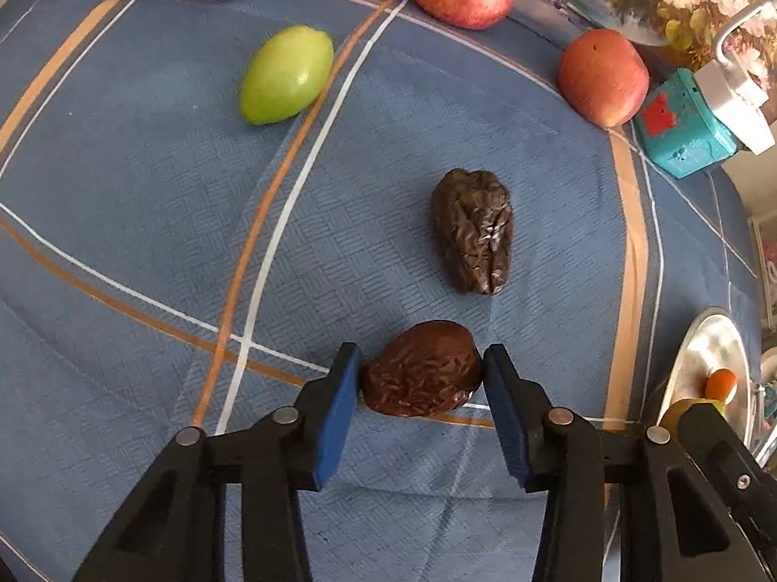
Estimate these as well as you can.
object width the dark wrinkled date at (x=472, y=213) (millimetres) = 34
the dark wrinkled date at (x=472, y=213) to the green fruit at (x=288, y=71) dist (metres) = 0.100
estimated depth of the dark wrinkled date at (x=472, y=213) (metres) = 0.136
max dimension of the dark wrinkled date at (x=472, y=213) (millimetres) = 51
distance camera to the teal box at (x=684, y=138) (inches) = 8.6
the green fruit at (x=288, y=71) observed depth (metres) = 0.121
